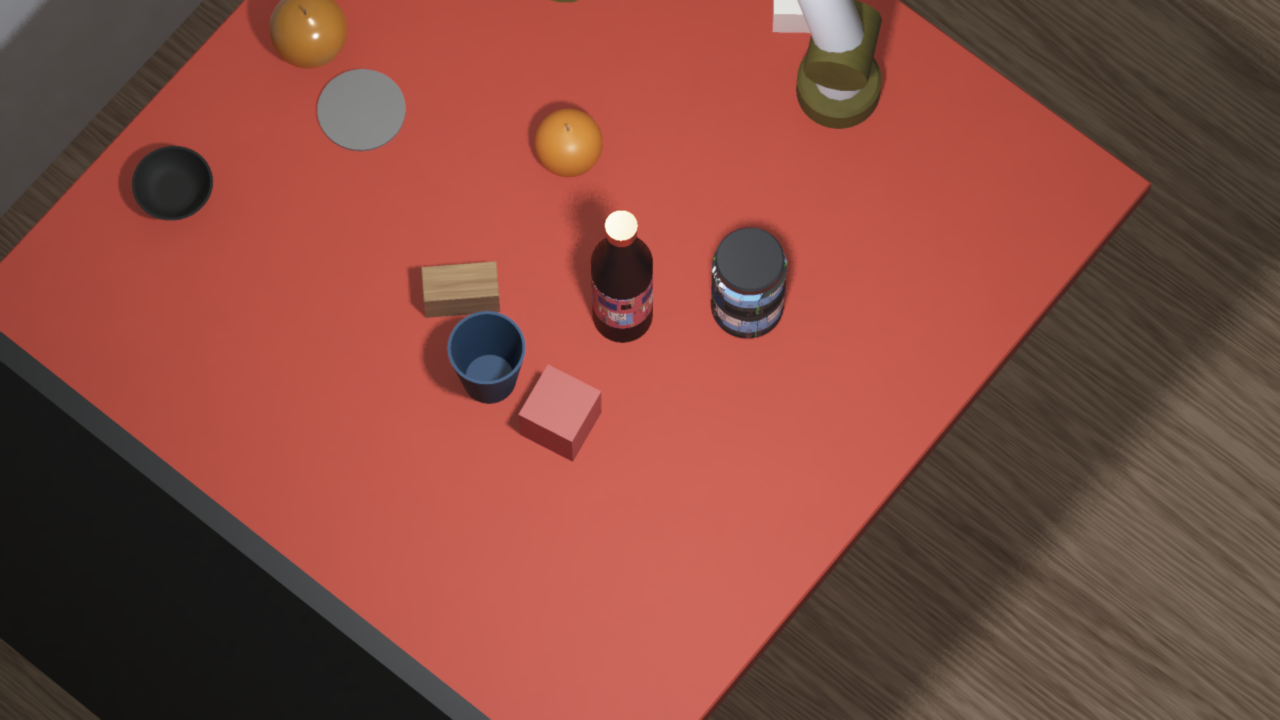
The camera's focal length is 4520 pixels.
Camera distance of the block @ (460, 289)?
approx. 4.43 m

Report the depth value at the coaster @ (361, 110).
approx. 4.54 m

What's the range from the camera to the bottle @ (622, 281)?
approx. 4.31 m

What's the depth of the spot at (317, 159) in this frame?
approx. 4.52 m

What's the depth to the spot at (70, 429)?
approx. 3.84 m

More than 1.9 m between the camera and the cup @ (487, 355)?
yes

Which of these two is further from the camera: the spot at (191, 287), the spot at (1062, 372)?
the spot at (1062, 372)

